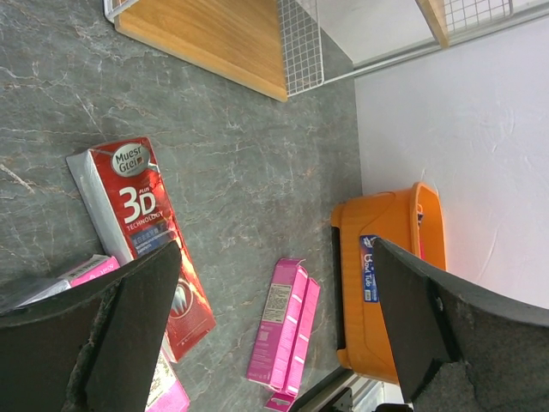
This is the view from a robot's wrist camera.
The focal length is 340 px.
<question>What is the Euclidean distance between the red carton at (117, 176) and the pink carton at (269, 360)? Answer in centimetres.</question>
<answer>29.2 centimetres</answer>
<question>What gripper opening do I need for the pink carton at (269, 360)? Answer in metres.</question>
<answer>0.048 metres</answer>
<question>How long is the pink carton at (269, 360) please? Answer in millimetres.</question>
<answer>169 millimetres</answer>
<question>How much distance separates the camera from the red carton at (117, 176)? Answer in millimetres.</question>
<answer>270 millimetres</answer>
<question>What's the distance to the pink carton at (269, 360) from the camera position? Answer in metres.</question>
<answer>0.422 metres</answer>
